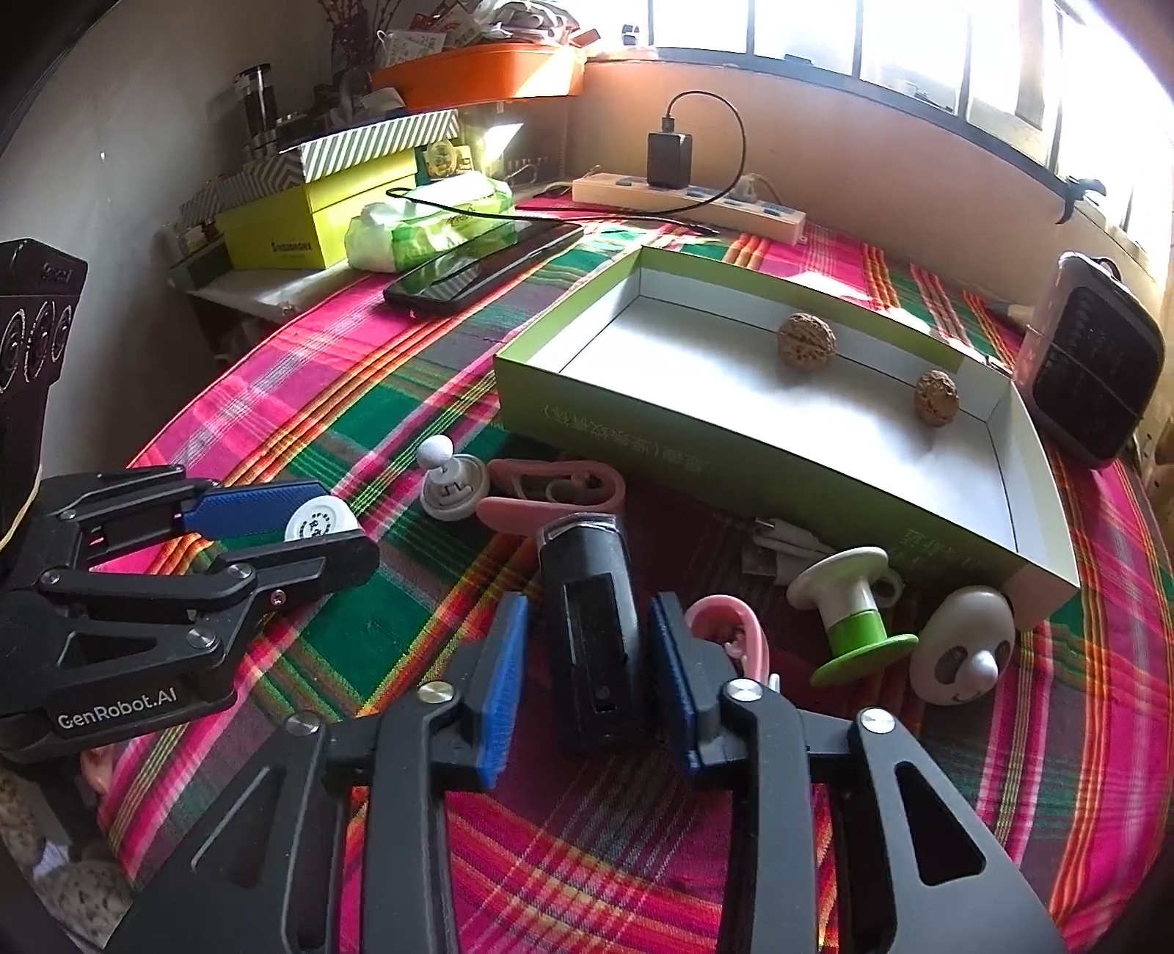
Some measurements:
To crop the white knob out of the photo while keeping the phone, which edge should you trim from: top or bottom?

bottom

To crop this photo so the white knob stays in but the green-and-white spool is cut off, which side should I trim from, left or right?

right

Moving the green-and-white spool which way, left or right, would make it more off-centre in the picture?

right

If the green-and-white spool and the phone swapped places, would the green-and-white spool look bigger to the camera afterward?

no

